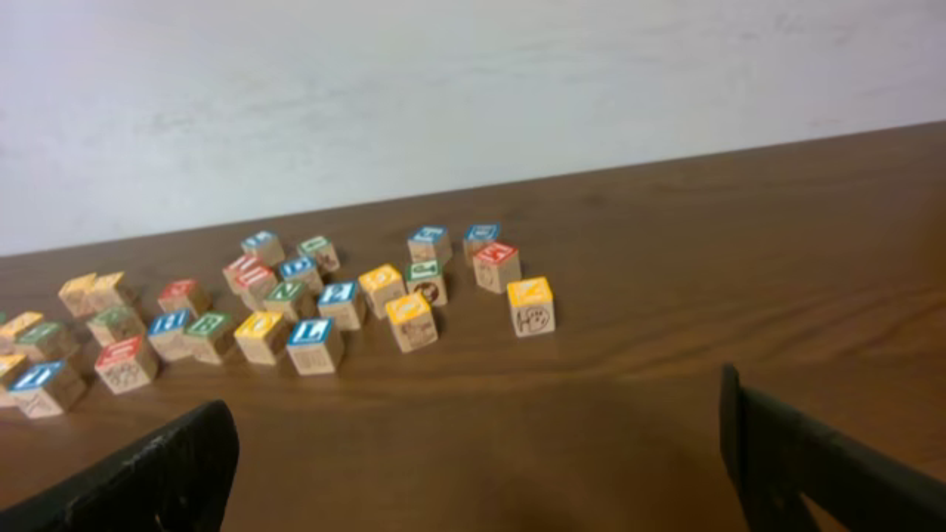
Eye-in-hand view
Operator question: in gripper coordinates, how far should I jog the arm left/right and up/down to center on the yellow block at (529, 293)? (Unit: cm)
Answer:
4.3 cm right, then 9.5 cm down
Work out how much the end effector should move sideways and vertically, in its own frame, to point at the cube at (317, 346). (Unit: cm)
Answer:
11.1 cm left, then 12.7 cm down
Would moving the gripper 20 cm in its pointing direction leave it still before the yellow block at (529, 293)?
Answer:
yes
